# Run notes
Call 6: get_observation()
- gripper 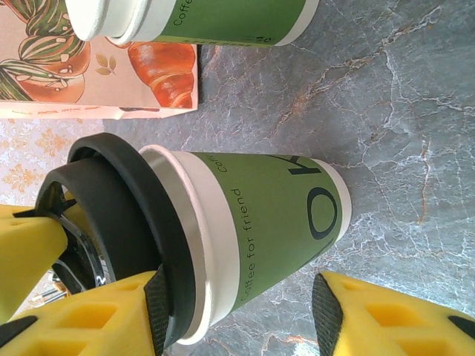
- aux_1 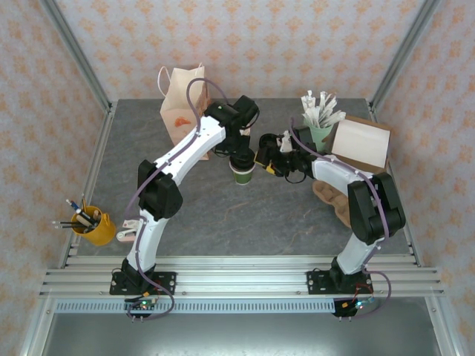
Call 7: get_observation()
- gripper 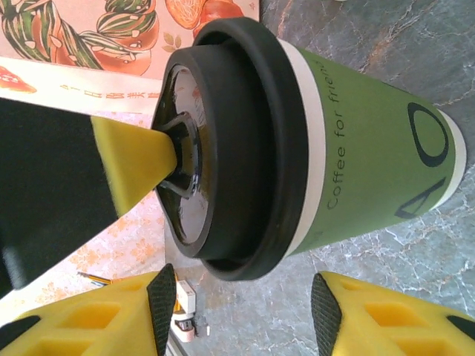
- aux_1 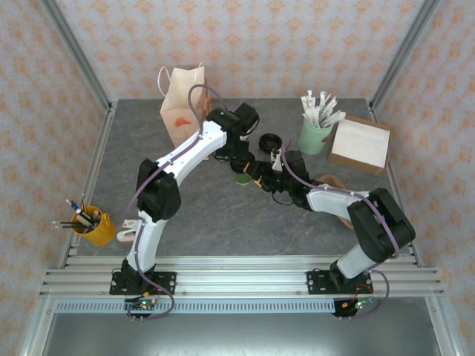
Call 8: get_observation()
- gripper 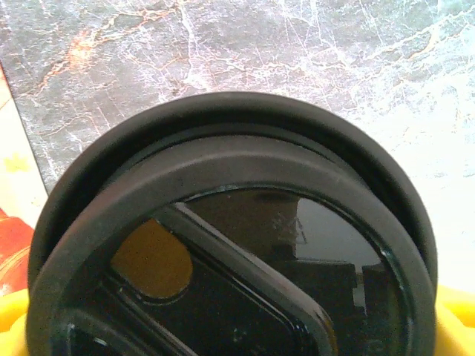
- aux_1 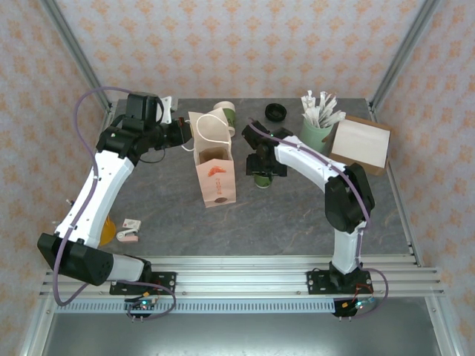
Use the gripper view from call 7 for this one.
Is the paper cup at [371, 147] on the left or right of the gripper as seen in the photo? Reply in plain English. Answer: The paper cup at [371, 147]? right.
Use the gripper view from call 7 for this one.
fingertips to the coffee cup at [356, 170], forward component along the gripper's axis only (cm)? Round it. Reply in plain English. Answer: Estimated 1 cm.
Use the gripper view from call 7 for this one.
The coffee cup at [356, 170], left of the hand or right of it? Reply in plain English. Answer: Confirmed: right.
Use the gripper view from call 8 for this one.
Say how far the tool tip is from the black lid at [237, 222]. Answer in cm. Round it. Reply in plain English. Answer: 3 cm.
